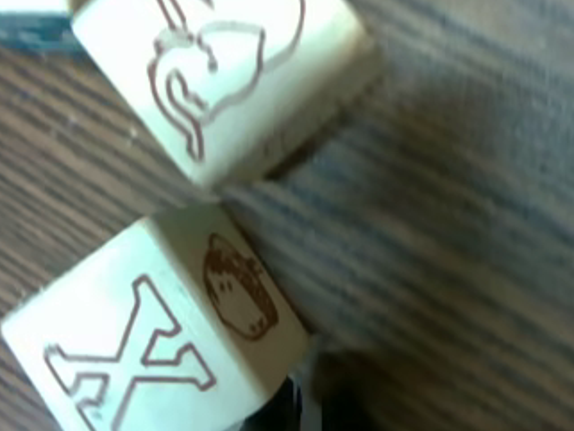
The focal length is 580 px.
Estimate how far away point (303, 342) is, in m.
0.101
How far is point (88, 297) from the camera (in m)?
0.080
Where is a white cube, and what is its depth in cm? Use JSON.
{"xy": [158, 342], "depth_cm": 7.9}
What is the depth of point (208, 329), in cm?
7.7
